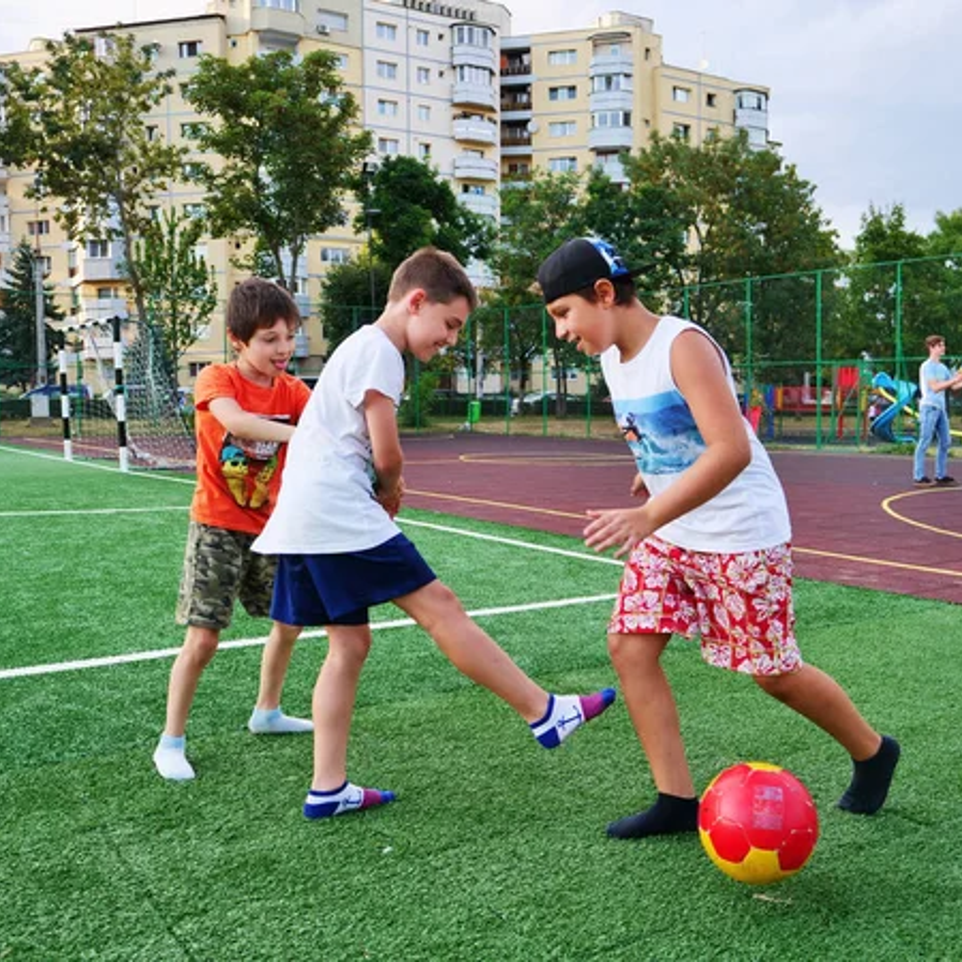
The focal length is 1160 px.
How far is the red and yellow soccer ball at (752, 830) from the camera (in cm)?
284.2
